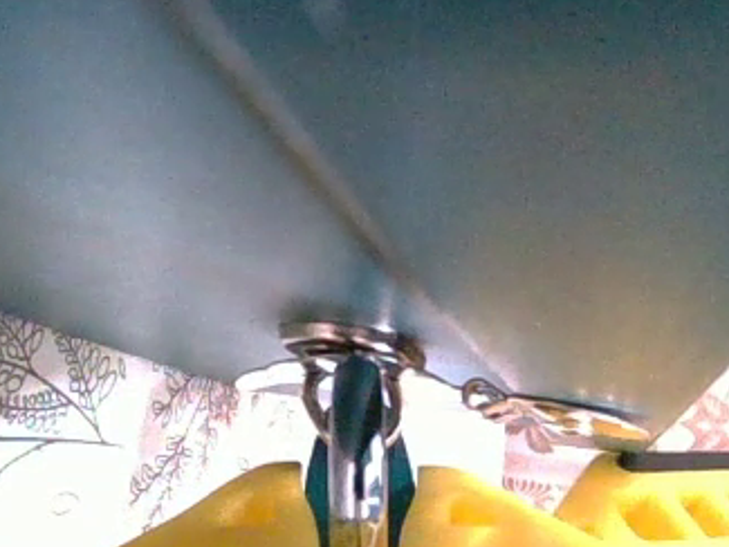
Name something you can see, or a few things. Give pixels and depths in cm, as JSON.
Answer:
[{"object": "padlock", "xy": [353, 476], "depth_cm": 8.0}]

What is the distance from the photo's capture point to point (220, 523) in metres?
0.080

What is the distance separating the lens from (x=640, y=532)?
14.3cm

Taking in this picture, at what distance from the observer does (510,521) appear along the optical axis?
0.080 meters

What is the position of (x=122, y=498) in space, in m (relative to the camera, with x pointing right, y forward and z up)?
(-0.036, 0.132, -0.033)

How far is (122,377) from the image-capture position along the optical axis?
0.128m

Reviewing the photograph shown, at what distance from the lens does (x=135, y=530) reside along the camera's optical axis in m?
0.137

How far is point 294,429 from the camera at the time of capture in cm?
20.3

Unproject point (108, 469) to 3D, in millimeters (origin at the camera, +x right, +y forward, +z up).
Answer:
(-37, 127, -28)

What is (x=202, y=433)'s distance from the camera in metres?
0.156

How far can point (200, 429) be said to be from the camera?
0.155 m
